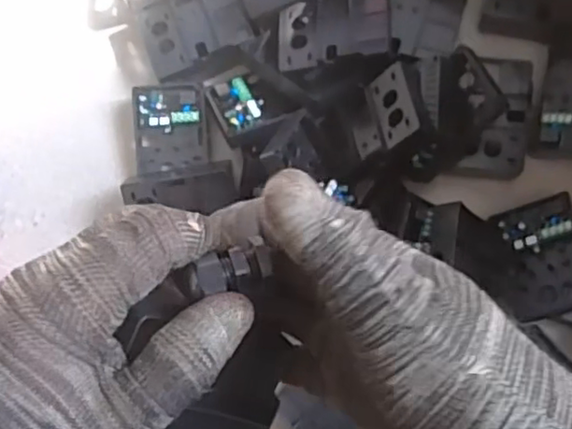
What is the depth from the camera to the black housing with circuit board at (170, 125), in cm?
76.0
